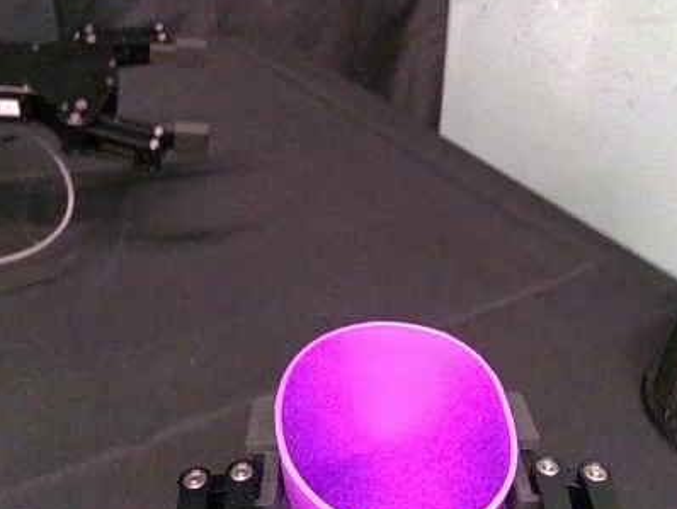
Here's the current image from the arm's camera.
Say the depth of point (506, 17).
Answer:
About 0.879 m
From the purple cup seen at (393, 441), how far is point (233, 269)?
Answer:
About 0.258 m
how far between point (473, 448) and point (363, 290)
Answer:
About 0.248 m
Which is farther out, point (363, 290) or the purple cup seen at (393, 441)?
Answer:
Point (363, 290)
